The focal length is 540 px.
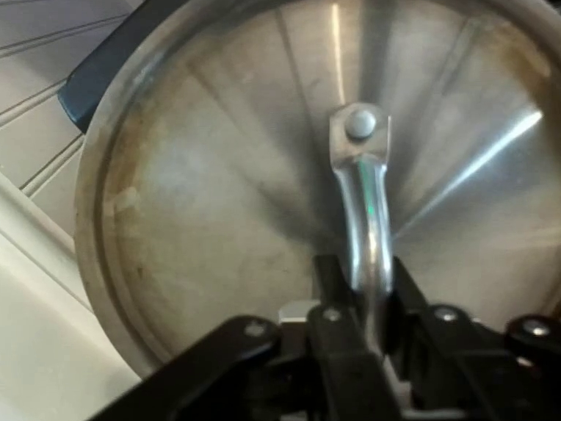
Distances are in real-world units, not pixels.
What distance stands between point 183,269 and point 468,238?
0.333 feet

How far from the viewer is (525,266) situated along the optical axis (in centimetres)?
19.8

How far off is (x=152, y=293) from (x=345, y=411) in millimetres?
126

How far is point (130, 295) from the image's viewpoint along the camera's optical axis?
0.199 meters

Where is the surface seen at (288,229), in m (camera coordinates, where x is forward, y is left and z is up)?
(0.183, -0.002, -0.007)

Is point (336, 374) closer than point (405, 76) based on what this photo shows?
Yes

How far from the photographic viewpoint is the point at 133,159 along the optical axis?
184 mm

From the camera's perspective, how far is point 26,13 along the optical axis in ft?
1.660

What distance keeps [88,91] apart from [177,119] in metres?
0.084

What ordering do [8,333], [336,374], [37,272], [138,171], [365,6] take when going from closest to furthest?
[336,374] → [365,6] → [138,171] → [8,333] → [37,272]

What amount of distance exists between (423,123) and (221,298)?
3.66 inches

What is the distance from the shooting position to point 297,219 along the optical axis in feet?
0.594

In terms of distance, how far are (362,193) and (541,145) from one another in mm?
73

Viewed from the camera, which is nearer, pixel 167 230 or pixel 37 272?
pixel 167 230

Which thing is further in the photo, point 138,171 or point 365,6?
point 138,171

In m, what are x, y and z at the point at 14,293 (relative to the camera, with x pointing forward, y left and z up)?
(0.284, 0.143, -0.045)

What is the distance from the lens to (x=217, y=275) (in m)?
0.194

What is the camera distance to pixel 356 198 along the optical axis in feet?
0.506

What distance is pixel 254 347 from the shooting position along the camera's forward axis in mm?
113

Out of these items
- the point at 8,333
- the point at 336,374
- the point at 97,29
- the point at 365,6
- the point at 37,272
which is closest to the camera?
the point at 336,374

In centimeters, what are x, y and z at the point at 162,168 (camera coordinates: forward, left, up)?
(18.5, 4.1, 1.4)

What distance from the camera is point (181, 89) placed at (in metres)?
0.175
